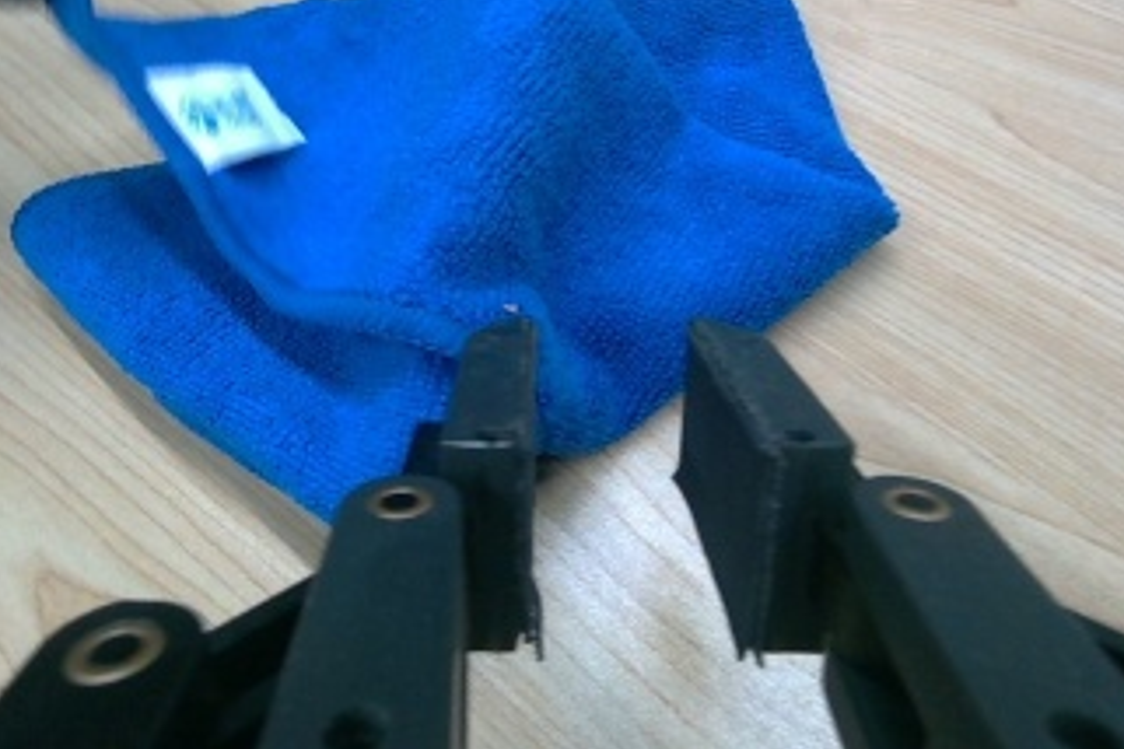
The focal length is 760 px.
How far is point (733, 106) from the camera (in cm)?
18.9
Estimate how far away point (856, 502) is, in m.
0.068
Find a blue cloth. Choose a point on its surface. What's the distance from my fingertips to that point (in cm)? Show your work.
Where the fingertips would meet: pixel (604, 376), depth ≈ 11.2 cm
Blue cloth: pixel (709, 211), depth ≈ 16.9 cm
Forward = object depth − fingertip depth = 16.9 − 11.2 = 5.7 cm
Right of the fingertips ≈ 2.8 cm
Down from the fingertips ≈ -3.3 cm
Total distance = √(forward² + right² + down²) = √(5.7² + 2.8² + (-3.3)²) = 7.2 cm
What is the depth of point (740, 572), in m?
0.079
